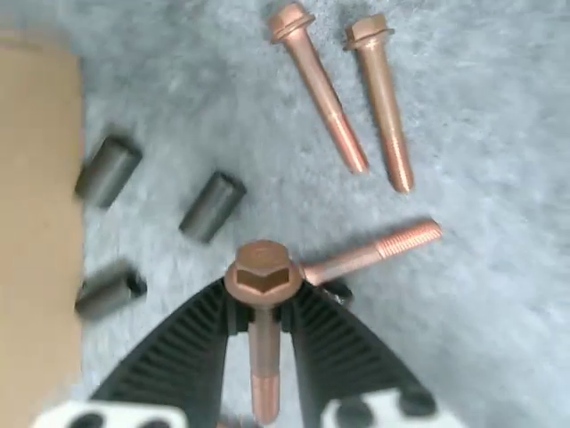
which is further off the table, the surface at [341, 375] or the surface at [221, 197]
surface at [341, 375]
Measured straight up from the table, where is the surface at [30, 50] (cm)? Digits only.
3.7
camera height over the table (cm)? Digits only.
18.9
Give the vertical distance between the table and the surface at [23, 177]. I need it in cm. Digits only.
4.4
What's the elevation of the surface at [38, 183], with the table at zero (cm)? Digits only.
3.5
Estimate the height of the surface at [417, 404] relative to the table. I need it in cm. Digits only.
12.7
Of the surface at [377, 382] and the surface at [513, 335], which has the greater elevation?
surface at [377, 382]
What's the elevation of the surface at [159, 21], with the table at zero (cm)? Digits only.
0.0
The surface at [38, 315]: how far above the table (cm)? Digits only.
3.9
